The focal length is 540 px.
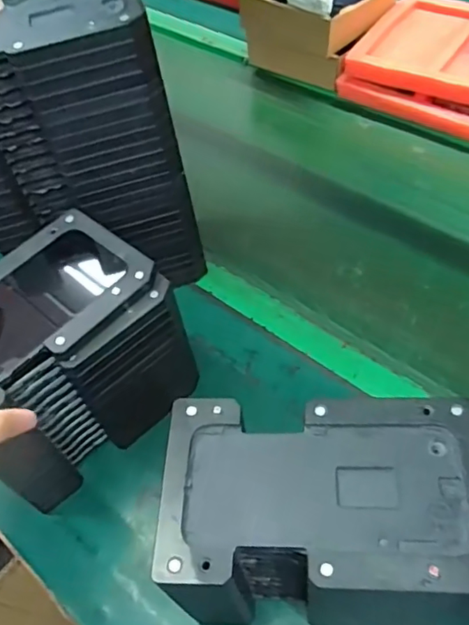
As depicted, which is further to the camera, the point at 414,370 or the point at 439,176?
the point at 439,176

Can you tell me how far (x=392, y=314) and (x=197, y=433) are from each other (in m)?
0.314

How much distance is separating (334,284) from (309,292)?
0.098 feet

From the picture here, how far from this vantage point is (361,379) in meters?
0.522

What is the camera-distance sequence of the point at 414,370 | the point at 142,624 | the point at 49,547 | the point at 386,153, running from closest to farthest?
the point at 142,624
the point at 49,547
the point at 414,370
the point at 386,153

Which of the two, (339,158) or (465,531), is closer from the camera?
(465,531)

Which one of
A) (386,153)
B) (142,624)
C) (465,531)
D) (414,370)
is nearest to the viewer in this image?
(465,531)

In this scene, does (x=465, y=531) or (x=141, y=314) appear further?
(x=141, y=314)

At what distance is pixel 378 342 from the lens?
0.555 m

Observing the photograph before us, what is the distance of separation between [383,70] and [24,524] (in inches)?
27.54

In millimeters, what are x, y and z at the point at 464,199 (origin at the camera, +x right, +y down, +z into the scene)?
(275, -134, 654)

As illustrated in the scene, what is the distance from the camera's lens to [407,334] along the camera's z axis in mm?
563

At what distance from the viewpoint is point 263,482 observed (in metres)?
0.323

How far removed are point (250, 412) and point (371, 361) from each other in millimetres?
130

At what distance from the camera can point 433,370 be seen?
20.80 inches

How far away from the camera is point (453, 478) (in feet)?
1.020

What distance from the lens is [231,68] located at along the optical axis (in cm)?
90.5

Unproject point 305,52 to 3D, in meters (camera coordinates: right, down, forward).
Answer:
(0.101, -0.368, 0.790)

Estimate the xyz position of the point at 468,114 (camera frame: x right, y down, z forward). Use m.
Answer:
(0.305, -0.256, 0.717)

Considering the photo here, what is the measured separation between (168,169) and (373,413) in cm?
29.1

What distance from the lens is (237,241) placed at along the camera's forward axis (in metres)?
0.660

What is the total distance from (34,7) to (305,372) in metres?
0.387

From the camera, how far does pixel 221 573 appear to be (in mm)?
286
